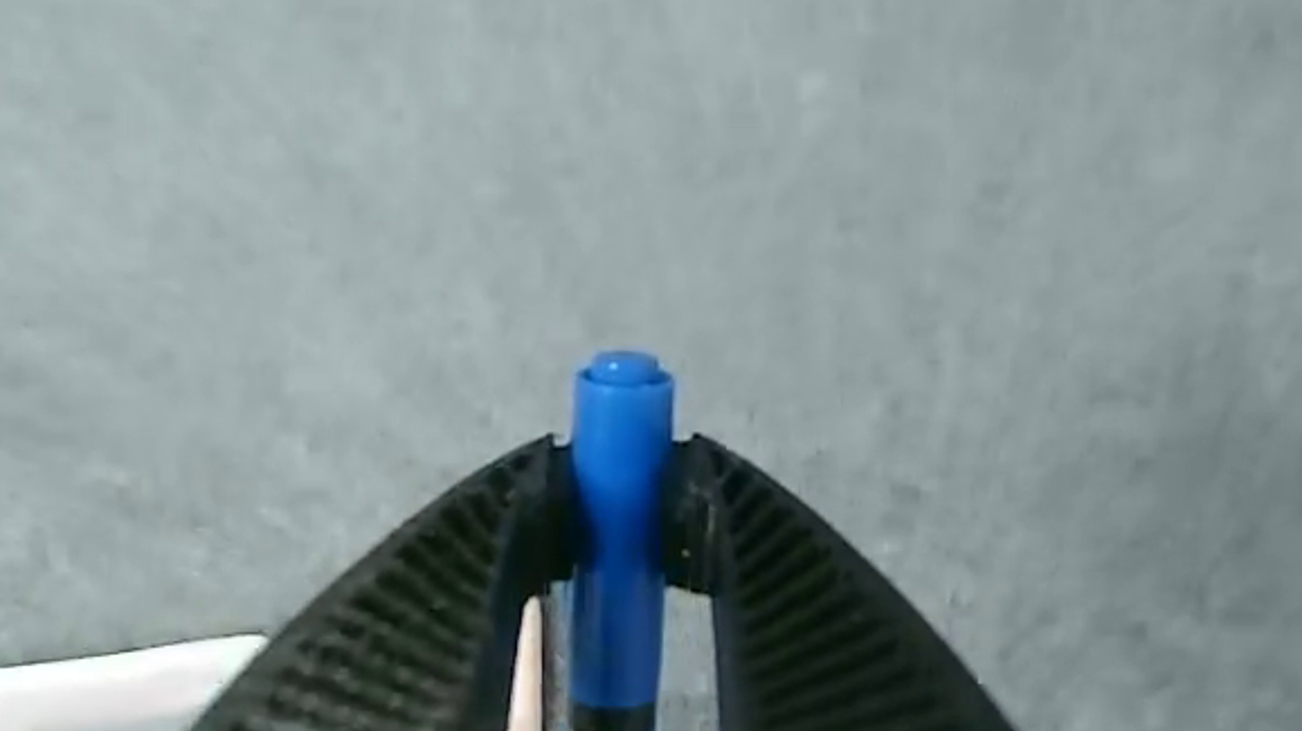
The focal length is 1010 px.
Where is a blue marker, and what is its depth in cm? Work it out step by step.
Pixel: (624, 390)
Endpoints: (571, 605), (661, 609)
Apparent size = √((661 - 571)² + (609 - 605)²) = 90 px
Actual size ≈ 1.2 cm
Depth = focal length · actual size / apparent size = 1010 · 1.2 / 90 = 13.5 cm
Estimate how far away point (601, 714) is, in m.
0.135
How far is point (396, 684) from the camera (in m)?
0.088
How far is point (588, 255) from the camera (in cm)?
28.7
